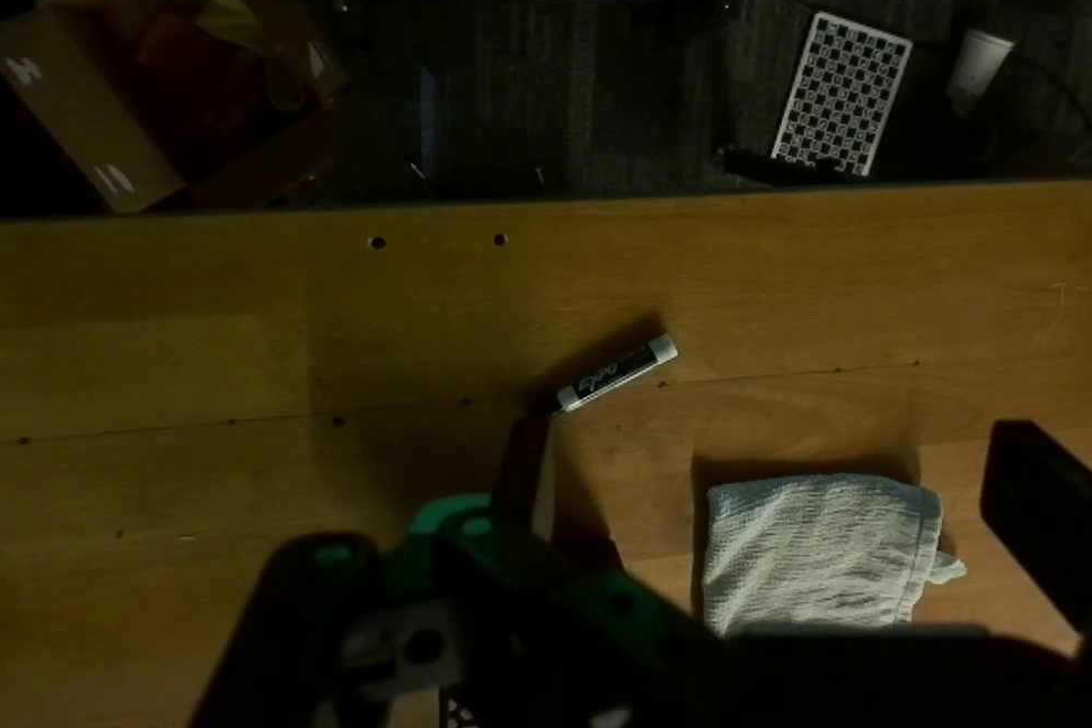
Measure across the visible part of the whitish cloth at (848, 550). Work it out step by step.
Real span ≈ 19.3 cm
Endpoints: (706, 558), (936, 546)
Span in pixels = √((936 - 706)² + (558 - 546)²) = 230 px
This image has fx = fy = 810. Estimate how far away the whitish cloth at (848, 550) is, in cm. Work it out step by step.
Distance = focal length · real span / span in pixels = 810 · 19.3 / 230 = 68.0 cm
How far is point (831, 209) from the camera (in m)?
0.60
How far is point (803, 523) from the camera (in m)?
0.66
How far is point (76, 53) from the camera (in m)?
1.04
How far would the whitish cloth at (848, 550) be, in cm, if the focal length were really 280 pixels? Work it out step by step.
Distance = focal length · real span / span in pixels = 280 · 19.3 / 230 = 23.5 cm
